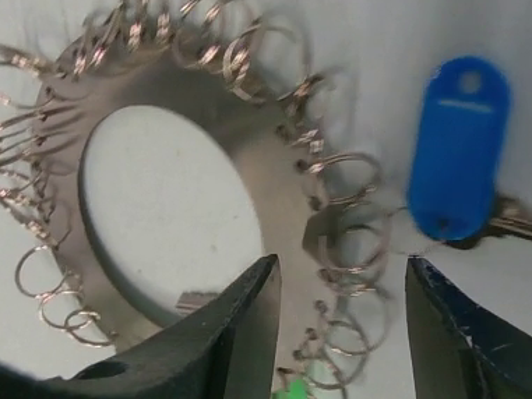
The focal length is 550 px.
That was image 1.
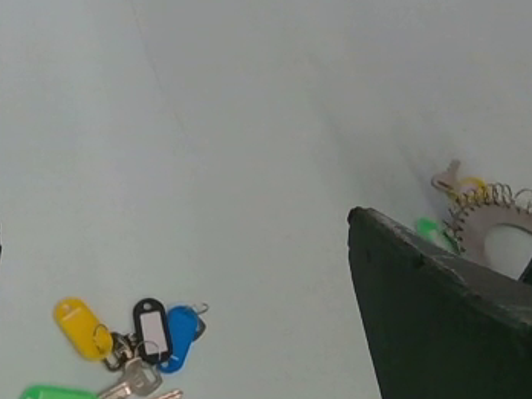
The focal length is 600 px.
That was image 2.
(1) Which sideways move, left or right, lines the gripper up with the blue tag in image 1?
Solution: Right
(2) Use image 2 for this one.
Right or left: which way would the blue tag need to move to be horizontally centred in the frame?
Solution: Right
